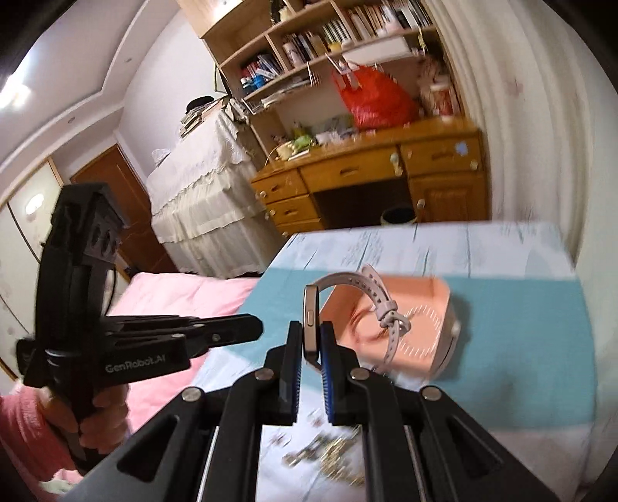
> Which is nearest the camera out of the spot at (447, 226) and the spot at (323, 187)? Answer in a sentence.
That's the spot at (447, 226).
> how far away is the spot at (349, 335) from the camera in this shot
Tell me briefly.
33.9cm or so.
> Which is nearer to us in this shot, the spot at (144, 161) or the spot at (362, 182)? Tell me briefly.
The spot at (362, 182), I think.
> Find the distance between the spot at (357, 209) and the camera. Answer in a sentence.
It's about 151.5cm away.
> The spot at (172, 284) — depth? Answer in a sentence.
The spot at (172, 284) sits about 111.7cm away.
